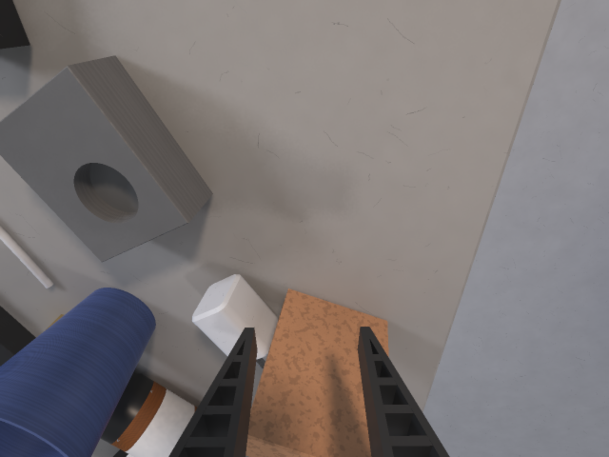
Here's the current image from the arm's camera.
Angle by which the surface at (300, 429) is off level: 90°
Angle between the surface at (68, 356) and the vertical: 7°
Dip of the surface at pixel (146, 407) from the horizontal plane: 80°
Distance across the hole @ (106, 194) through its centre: 3.3 cm
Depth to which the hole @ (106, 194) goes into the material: 1.1 cm
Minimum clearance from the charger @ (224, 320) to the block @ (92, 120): 5.2 cm
